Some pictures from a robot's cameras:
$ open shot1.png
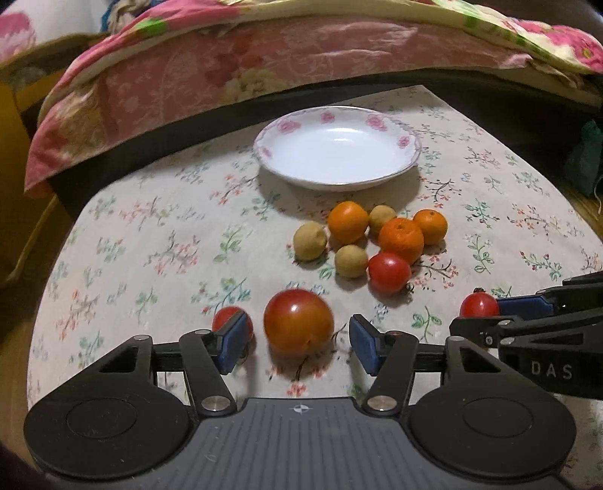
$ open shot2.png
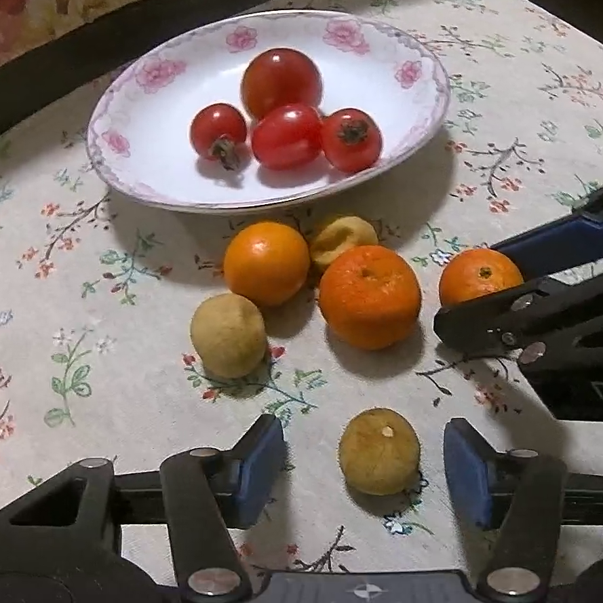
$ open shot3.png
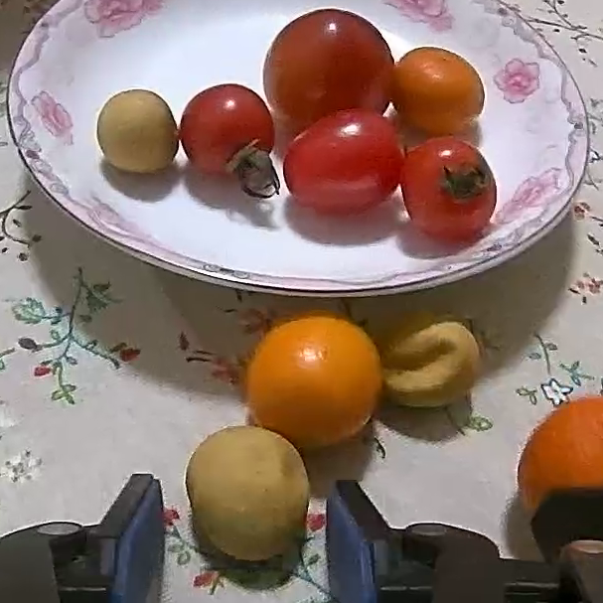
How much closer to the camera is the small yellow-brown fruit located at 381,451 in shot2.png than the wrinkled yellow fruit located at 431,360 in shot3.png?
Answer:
3.4 cm
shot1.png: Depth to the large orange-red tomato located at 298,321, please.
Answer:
15.5 cm
